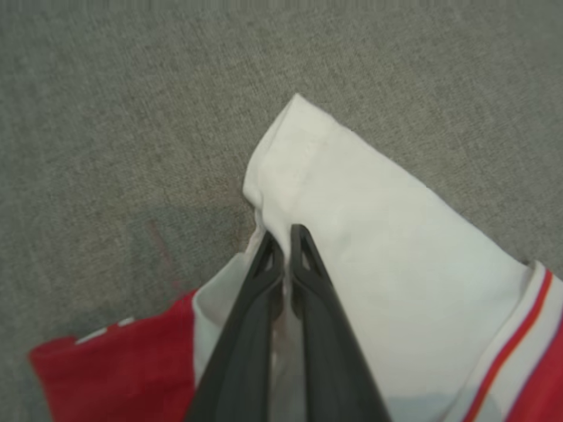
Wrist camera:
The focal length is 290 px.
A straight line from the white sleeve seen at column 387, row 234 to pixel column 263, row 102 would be 65 mm long.
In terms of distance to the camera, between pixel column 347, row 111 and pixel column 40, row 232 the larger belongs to pixel column 347, row 111.
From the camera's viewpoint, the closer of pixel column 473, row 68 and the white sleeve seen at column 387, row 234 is the white sleeve seen at column 387, row 234.
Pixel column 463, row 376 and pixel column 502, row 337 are 22 mm apart.
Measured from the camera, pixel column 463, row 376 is 103 mm away.
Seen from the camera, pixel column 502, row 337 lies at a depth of 108 mm.
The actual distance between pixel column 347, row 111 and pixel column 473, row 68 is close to 67 mm.
